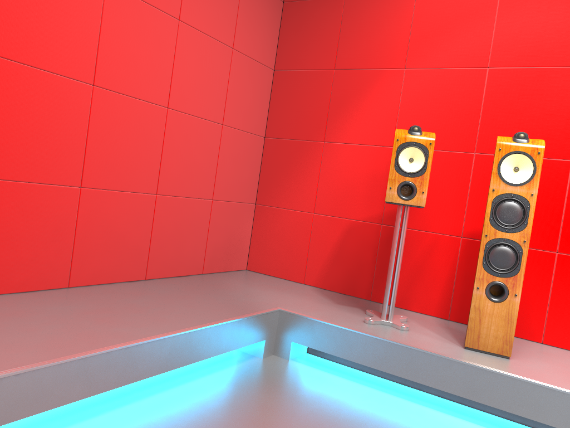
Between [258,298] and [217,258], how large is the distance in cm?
69

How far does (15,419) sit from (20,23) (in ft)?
5.13

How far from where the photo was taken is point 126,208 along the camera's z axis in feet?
8.78

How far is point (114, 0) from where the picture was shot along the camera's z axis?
243 centimetres

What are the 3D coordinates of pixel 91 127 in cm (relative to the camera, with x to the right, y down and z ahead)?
(-95, -42, 242)

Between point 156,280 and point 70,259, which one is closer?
point 70,259

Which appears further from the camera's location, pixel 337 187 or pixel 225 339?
pixel 337 187

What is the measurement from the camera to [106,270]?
103 inches

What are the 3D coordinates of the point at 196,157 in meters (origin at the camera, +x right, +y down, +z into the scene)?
(-0.55, -0.35, 3.09)

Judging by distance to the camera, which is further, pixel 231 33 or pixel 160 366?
pixel 231 33

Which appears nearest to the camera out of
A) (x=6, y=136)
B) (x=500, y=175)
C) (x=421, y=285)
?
(x=6, y=136)

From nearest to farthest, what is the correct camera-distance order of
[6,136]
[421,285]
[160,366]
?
1. [160,366]
2. [6,136]
3. [421,285]

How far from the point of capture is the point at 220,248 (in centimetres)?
341

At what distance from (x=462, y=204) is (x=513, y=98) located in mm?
656

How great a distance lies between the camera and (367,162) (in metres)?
3.25

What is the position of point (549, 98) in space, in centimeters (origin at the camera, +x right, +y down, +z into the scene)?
(145, -63, 270)

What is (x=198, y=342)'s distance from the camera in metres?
2.09

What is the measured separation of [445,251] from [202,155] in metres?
1.61

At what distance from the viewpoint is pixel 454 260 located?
2931 mm

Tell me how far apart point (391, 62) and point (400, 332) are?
1.73 m

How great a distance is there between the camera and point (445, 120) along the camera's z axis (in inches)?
118

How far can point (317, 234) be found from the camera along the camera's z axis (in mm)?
3418

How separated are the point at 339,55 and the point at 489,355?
2.13 metres
